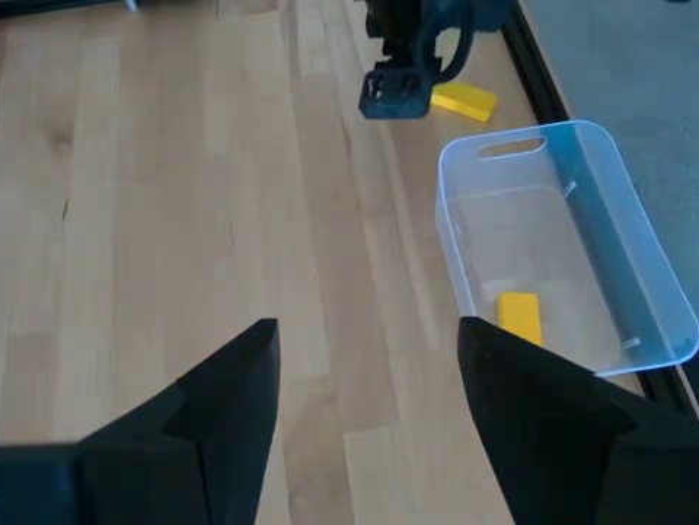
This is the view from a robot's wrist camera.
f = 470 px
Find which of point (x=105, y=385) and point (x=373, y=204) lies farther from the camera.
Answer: Point (x=373, y=204)
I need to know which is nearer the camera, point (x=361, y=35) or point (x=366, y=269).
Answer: Point (x=366, y=269)
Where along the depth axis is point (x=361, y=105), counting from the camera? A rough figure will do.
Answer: Around 38 cm
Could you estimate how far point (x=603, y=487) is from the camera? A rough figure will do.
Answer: Around 6 cm
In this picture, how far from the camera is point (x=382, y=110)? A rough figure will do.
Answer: Around 37 cm
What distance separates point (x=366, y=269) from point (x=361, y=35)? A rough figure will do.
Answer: Around 28 cm
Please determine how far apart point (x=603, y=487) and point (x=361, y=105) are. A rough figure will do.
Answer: Around 35 cm
